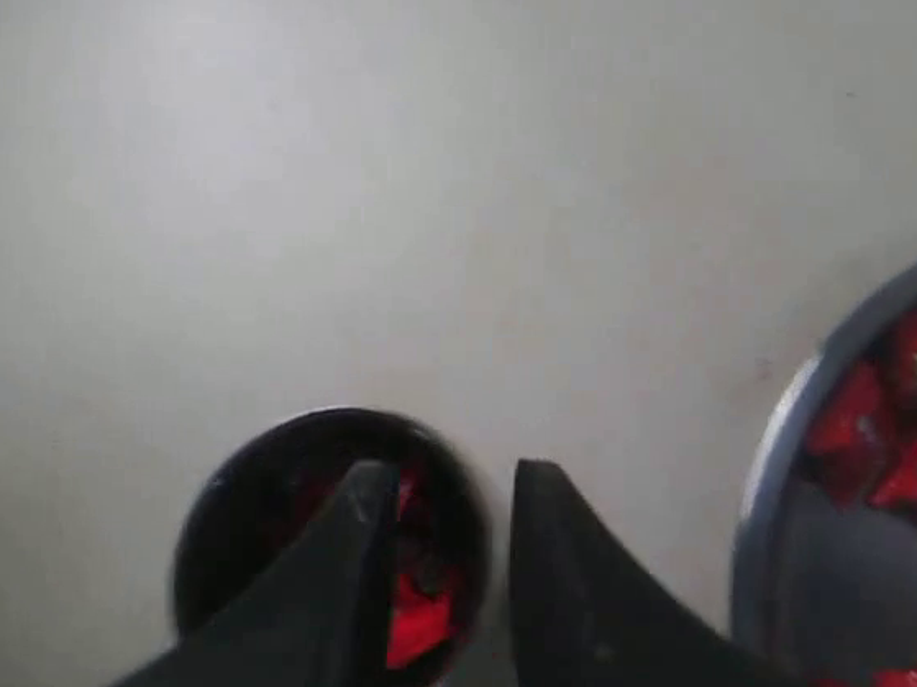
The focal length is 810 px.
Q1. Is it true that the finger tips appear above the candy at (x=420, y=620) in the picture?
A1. yes

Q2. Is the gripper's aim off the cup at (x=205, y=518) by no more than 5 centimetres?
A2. no

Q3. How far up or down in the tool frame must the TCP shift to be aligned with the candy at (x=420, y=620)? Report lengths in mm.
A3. 60 millimetres down

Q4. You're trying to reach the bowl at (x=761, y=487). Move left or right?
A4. right

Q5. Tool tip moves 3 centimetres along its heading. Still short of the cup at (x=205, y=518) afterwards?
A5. yes

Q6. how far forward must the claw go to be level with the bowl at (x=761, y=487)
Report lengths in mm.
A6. 76 millimetres

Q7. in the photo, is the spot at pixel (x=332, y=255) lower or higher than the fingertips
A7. higher

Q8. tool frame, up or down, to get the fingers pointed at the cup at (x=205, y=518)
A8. down

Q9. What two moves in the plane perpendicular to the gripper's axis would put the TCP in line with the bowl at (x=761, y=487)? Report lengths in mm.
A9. 78 millimetres right, 45 millimetres down

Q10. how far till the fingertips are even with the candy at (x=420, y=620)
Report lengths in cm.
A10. 4.6 centimetres

